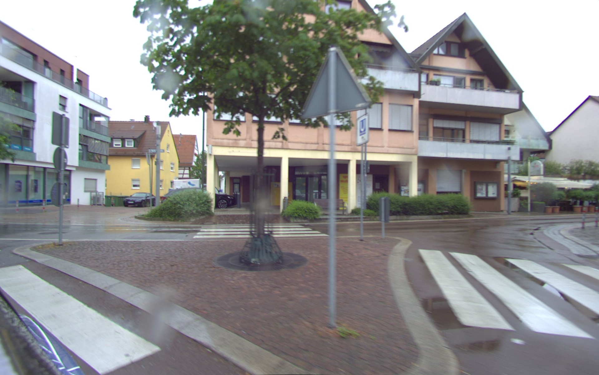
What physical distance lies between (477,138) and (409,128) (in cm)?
595

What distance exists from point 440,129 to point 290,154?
1528cm

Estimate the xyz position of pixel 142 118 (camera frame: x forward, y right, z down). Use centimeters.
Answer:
(4646, -2272, -977)

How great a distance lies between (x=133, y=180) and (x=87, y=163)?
12.4 m

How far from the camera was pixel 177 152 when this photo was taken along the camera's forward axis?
59364 millimetres

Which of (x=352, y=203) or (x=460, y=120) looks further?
(x=460, y=120)

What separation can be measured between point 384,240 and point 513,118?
37.0 m

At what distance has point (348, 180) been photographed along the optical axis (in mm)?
18007

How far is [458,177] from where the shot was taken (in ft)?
74.5

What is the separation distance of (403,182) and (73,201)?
29.1 meters

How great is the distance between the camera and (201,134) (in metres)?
16.1

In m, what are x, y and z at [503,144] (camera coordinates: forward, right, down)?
(21.64, 14.49, -2.80)

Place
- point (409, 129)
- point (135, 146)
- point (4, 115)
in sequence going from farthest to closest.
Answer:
point (135, 146)
point (4, 115)
point (409, 129)

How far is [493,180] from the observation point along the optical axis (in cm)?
2304

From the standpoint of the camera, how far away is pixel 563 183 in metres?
25.0

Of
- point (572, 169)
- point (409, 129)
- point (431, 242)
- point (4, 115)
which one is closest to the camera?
point (431, 242)

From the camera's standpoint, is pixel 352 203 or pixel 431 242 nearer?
pixel 431 242

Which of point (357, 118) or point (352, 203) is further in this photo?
point (352, 203)

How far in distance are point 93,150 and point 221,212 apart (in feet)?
71.8

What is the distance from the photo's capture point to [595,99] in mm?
31385

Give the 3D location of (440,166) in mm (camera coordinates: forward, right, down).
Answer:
(22164, 10372, -1354)

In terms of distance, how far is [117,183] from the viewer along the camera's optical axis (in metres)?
42.3

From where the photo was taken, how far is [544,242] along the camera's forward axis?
9.49 meters
